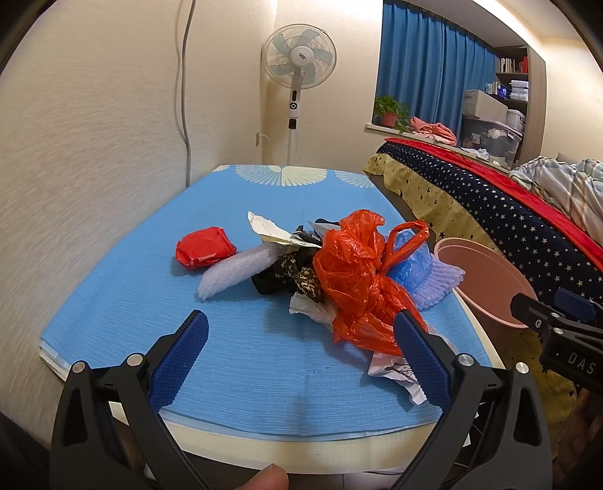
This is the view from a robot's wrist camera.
Question: I'd like to know which is nearer the camera: the blue mat at 158,287 or the orange plastic bag at 358,279.
Answer: The orange plastic bag.

Question: What's the depth to point 225,222? Report lengths in meters.
Answer: 0.361 m.

Question: Give the depth of the pedestal fan at 298,75 relative to the camera. Report lengths in meters.
Answer: 1.108 m.

